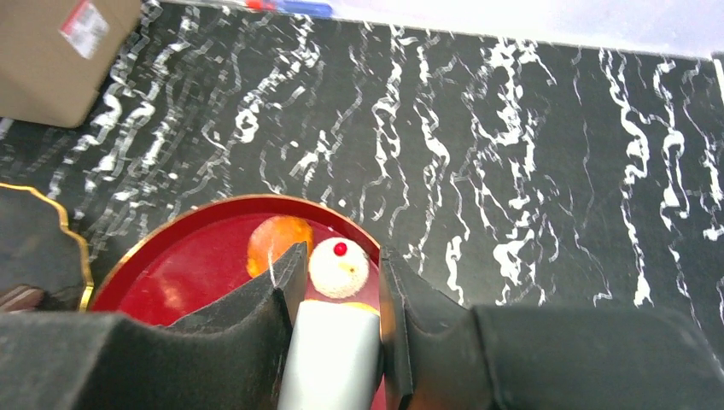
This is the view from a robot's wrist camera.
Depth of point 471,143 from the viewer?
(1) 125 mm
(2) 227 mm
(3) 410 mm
3
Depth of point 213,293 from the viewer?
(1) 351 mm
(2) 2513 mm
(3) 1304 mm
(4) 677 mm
1
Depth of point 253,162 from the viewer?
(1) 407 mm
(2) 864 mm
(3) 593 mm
1
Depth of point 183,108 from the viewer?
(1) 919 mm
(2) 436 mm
2
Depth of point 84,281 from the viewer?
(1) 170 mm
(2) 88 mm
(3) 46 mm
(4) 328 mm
4
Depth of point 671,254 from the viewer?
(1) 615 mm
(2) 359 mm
2
